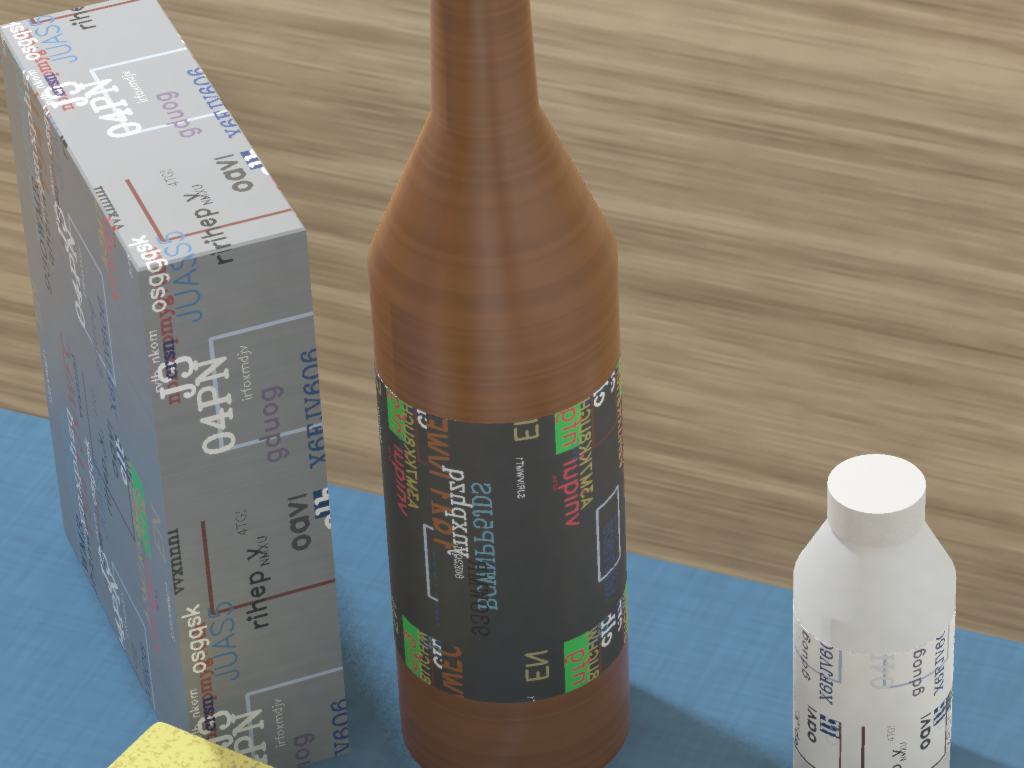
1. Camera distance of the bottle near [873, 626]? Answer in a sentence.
The photo places the bottle near [873, 626] at a depth of 3.9 ft.
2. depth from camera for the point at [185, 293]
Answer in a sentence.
The camera's distance to the point at [185, 293] comes out to 3.8 ft.
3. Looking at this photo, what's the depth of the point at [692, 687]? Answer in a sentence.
From the lens, the point at [692, 687] is about 4.3 ft away.
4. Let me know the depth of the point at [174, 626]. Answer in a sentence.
The depth at the point at [174, 626] is 4.0 ft.
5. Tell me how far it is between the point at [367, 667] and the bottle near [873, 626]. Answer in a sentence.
The straight-line distance between the point at [367, 667] and the bottle near [873, 626] is 0.7 ft.
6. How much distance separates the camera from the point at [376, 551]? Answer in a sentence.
The point at [376, 551] has a depth from the camera of 4.5 ft.
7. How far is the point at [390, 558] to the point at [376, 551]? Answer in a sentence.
The estimated distance from the point at [376, 551] to the point at [390, 558] is 0.4 ft.
